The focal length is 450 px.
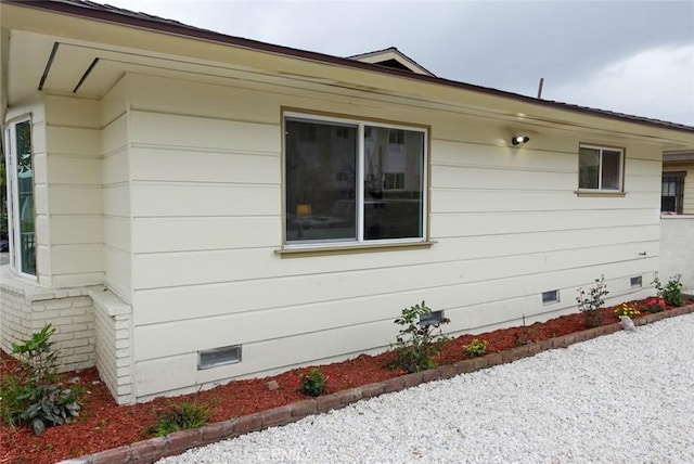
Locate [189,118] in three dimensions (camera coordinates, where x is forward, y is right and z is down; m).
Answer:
(3.48, -1.22, -0.88)

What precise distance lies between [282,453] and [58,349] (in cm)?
255

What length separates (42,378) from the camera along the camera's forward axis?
3.26m

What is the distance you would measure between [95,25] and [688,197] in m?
15.1

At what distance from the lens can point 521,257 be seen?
572 cm

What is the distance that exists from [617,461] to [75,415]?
361 cm

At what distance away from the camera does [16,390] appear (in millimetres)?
3166

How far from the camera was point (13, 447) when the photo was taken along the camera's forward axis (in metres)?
2.74

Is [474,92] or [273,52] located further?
[474,92]

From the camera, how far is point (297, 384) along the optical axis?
3703mm

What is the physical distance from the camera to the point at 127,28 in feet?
8.47

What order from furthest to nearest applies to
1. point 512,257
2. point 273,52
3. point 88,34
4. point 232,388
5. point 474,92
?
point 512,257 > point 474,92 > point 232,388 > point 273,52 > point 88,34

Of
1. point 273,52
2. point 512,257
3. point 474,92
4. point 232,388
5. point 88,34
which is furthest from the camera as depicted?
point 512,257

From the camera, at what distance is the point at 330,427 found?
3.20m

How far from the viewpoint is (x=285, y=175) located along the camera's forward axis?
3961 mm

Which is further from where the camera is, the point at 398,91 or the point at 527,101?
the point at 527,101

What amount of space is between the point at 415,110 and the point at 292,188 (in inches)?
63.6

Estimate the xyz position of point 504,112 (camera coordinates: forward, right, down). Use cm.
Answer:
(496, 174, -132)

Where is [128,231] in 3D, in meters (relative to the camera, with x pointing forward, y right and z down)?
(3.41, -1.66, 0.00)

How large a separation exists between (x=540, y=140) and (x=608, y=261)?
2.44m

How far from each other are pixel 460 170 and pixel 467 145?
1.03ft

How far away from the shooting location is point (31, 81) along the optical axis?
12.6 ft

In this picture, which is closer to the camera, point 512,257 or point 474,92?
point 474,92
